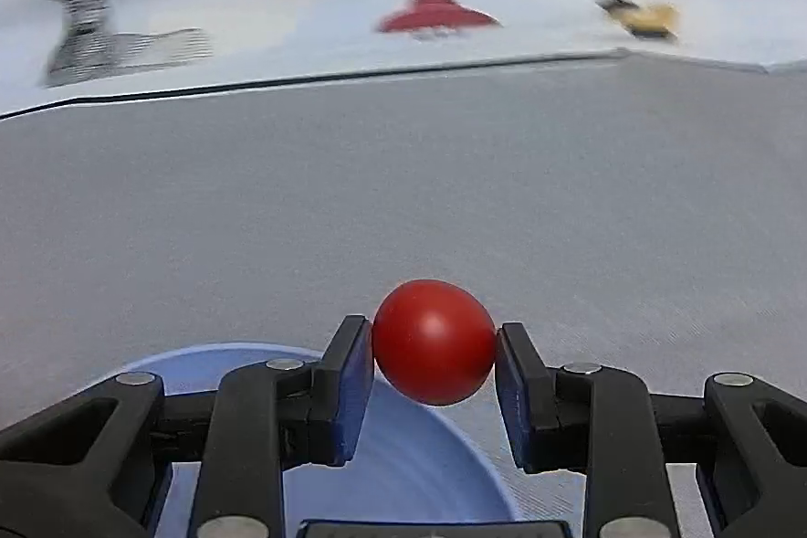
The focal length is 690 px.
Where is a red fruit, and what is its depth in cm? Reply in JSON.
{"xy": [434, 332], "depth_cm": 14.3}
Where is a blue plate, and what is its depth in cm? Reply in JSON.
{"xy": [413, 472], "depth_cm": 23.3}
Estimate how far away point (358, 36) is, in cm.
45.3
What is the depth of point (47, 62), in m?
0.436
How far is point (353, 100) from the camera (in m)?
0.401
